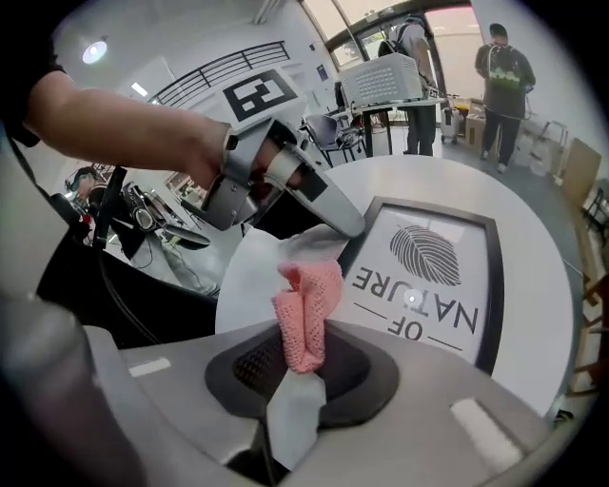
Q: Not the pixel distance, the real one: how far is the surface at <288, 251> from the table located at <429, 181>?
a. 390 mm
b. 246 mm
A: b
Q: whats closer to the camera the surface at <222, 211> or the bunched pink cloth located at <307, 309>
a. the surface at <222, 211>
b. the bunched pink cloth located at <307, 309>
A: b
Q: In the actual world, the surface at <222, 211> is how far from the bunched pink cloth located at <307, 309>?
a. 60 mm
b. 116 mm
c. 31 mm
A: b
